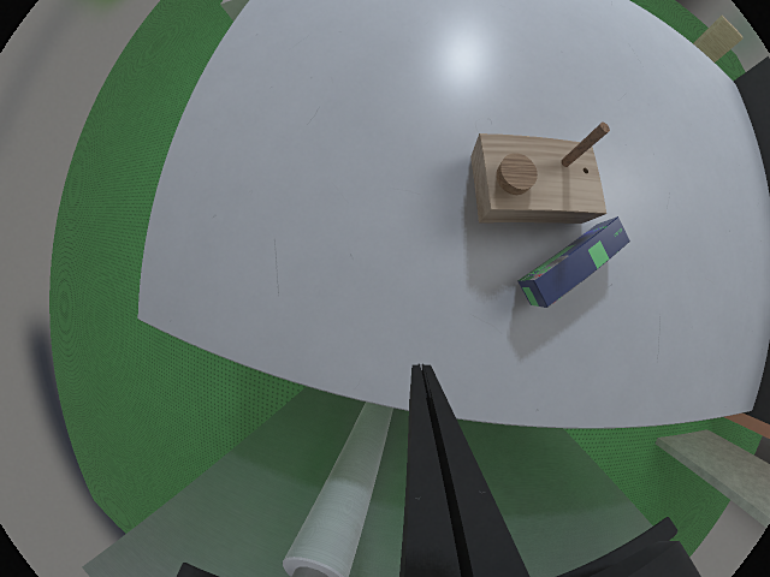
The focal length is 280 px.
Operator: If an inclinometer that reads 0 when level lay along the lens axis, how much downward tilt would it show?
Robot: 83°
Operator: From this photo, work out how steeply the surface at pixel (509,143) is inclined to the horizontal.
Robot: 0°
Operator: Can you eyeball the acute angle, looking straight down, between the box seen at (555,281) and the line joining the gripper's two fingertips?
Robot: 33°
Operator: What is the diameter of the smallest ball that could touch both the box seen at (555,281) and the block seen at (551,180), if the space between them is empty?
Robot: 0.8 cm
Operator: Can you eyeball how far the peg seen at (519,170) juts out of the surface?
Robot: 1.3 cm
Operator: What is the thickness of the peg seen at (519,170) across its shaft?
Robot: 2.7 cm
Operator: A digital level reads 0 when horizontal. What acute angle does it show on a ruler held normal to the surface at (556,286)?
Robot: 90°
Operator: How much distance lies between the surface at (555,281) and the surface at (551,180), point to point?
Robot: 7.4 cm
